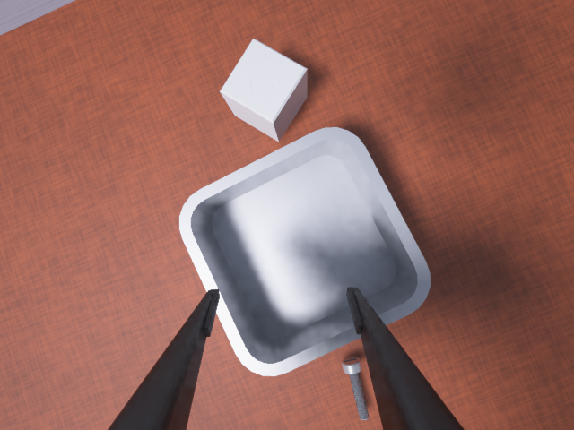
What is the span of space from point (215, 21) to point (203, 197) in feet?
0.429

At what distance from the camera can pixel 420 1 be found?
0.600ft

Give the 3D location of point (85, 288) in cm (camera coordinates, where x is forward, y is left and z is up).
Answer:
(18.9, 13.6, -4.9)

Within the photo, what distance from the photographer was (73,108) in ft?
0.642

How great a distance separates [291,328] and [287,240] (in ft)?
0.181

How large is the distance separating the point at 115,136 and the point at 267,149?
107 millimetres

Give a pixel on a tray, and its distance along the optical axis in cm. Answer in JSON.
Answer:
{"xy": [302, 250], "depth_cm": 17.7}

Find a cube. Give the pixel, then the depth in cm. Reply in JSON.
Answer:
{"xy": [265, 90], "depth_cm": 15.1}

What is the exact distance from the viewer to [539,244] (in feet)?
0.561

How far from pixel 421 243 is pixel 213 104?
0.538 ft

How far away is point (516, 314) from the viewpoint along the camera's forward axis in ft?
0.558

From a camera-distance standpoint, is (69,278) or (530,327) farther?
(69,278)

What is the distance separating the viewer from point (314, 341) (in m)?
0.146

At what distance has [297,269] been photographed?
0.581 ft

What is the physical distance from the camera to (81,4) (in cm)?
19.9

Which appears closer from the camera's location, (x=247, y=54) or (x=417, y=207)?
(x=247, y=54)

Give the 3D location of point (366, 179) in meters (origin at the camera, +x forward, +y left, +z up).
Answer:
(0.148, -0.042, 0.019)

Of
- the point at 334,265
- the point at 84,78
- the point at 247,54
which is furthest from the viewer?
the point at 84,78

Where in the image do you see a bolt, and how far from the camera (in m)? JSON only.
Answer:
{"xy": [356, 383], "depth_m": 0.166}

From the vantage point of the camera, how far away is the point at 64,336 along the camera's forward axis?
18.8 cm
